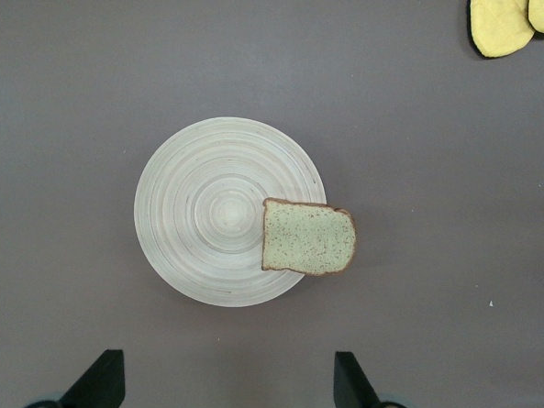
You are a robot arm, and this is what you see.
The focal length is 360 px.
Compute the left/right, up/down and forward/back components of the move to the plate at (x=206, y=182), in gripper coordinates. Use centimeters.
6.4 left, 9.2 up and 40.6 forward
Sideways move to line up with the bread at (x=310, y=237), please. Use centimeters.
9.5 right
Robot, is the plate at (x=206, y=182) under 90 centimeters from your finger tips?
yep
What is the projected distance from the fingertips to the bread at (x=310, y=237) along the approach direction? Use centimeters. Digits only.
37.2
